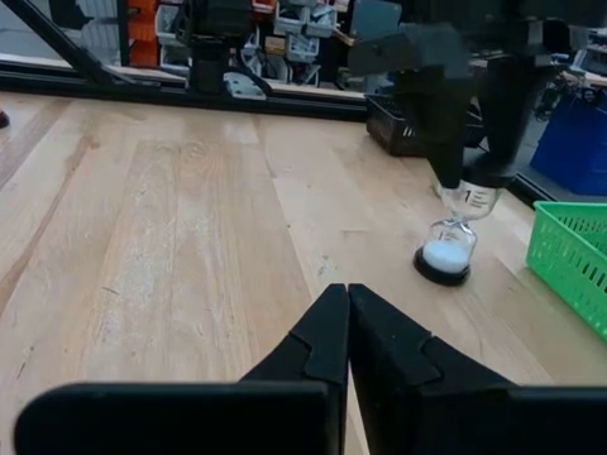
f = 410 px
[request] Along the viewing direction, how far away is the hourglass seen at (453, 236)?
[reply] 12.5 inches
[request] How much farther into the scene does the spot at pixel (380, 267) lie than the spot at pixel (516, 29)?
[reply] 3.4 inches
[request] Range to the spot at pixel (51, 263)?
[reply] 10.8 inches
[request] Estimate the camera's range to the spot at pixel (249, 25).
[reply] 21.2 inches
